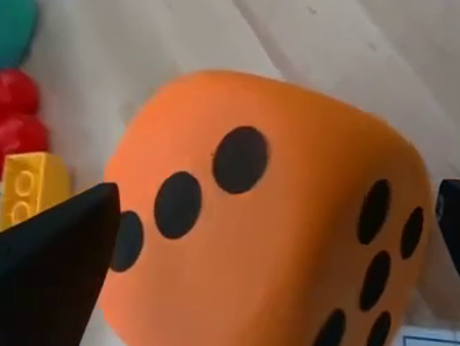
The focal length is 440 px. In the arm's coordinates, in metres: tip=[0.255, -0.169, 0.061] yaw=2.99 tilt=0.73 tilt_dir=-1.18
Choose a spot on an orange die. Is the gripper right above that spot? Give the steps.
Orange die: at (269, 215)
Going straight down, the gripper lands at: (279, 199)
Gap right in the image ≈ 0.004 m
Gap up in the image ≈ -0.004 m
Image right, in the arm's axes = (cos(yaw), sin(yaw)) = (cos(2.99), sin(2.99)) = (-0.989, 0.151)
Image up, in the arm's axes = (-sin(yaw), cos(yaw)) = (-0.151, -0.989)
Move = gap right × image right + gap up × image up = 0.004 × (-0.989, 0.151) + (-0.004) × (-0.151, -0.989) = (-0.003, 0.005) m
New position = tip + move = (0.255, -0.169) + (-0.003, 0.005) = (0.252, -0.164) m
Distance to move = √((-0.003)² + 0.005²) = 0.006 m
Lined up (within 0.02 m)? 0.006 < 0.02, so yes
